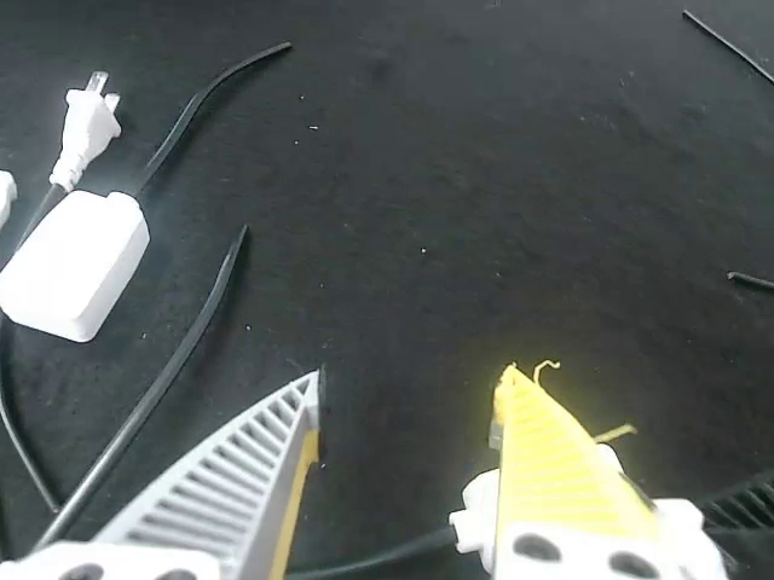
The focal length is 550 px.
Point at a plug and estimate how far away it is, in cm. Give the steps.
Pixel: (92, 126)
Endpoints: (65, 127), (114, 137)
Apparent span = √((114 − 65)² + (137 − 127)²) = 50 px
Physical span ≈ 1.9 cm
Depth = focal length × physical span ÷ apparent span = 550 × 1.9 ÷ 50 = 20.9 cm
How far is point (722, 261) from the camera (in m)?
0.251
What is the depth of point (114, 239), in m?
0.189
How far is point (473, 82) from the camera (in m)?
0.290
